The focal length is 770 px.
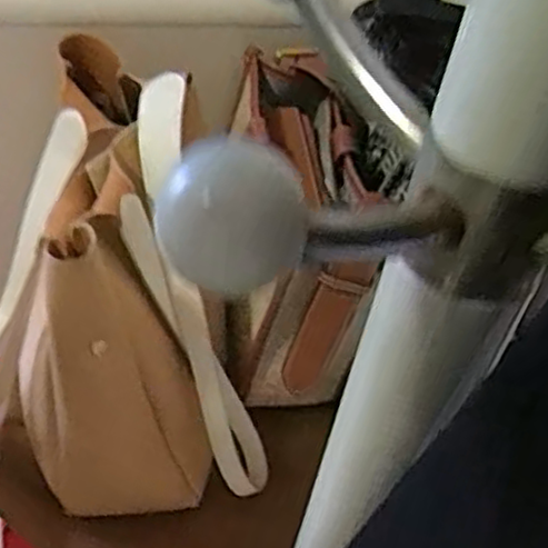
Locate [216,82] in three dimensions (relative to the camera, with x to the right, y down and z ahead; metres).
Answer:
(-0.046, -0.149, 0.600)

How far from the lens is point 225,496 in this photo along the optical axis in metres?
0.577

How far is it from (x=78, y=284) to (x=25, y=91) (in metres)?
0.262

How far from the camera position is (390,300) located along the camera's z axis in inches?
8.34

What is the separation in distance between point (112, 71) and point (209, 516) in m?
0.336

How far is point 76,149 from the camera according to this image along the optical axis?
0.546 m

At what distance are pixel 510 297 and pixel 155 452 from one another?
0.375m

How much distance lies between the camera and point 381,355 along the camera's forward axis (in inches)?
9.06

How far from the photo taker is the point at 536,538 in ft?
0.790

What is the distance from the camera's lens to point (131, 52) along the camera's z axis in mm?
605

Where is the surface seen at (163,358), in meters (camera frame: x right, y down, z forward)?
(-0.075, 0.057, 0.514)

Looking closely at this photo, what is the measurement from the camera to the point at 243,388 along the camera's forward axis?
59.7cm

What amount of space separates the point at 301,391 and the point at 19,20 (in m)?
0.356

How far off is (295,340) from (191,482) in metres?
0.125

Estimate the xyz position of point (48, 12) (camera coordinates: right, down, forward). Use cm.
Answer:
(-17.9, -20.5, 59.5)

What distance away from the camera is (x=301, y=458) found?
1.902ft

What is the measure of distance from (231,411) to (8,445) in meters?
0.176

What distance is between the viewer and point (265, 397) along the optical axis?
594 mm
